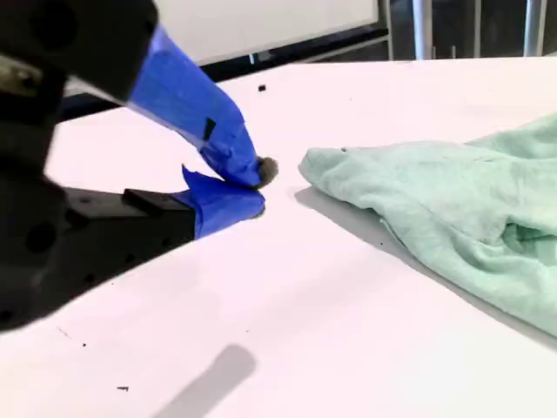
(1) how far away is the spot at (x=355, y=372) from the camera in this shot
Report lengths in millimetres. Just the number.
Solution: 144
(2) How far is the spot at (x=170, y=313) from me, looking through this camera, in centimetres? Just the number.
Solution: 19.8
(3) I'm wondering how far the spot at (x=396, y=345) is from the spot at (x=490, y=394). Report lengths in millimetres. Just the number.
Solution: 38
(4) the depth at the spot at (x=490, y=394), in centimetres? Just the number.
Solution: 12.7
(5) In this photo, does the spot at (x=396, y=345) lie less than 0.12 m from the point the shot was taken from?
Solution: Nope.
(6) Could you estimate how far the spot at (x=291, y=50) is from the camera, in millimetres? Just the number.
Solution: 1390
